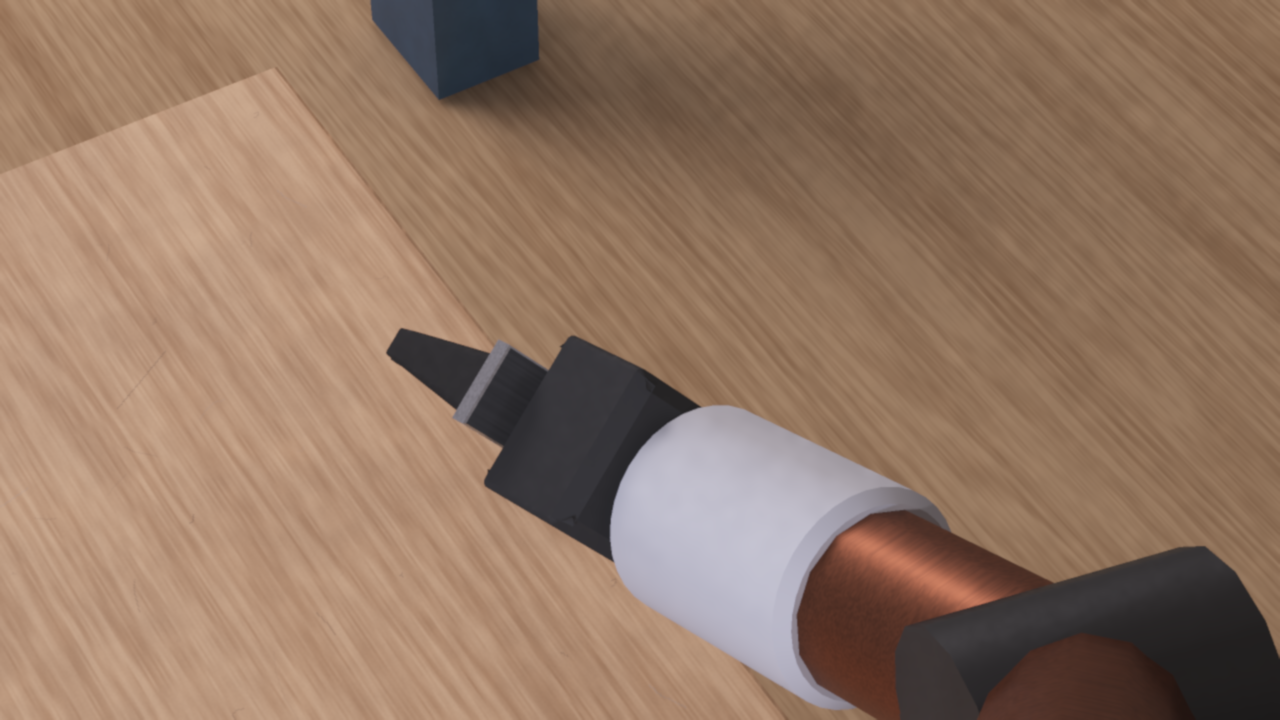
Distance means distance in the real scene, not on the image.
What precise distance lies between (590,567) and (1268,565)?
1071mm

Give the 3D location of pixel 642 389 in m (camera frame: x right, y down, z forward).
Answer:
(0.001, 0.007, 0.669)

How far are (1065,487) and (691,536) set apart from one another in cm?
140.1

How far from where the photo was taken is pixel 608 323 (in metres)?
2.12

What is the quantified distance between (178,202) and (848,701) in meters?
0.57

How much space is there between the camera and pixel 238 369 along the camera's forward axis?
1061 millimetres

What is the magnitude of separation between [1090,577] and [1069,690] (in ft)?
0.22

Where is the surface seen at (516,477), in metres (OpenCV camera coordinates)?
(-0.030, 0.028, 0.682)

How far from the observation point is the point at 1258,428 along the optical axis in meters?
2.05

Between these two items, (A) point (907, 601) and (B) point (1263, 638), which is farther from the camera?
(A) point (907, 601)

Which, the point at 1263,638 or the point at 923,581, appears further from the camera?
the point at 923,581

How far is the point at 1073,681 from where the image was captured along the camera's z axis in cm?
51.8

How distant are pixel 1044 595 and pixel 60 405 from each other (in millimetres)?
564

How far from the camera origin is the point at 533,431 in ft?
2.25

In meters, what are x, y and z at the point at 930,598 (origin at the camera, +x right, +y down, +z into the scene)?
(0.061, 0.050, 0.591)

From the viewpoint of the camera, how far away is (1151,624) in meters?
0.56

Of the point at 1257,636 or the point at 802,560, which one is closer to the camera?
the point at 1257,636

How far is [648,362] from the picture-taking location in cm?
209.3

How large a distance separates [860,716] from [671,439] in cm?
124.3

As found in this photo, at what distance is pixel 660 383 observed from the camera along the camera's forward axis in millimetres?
673

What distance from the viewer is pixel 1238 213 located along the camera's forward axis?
219.9 cm
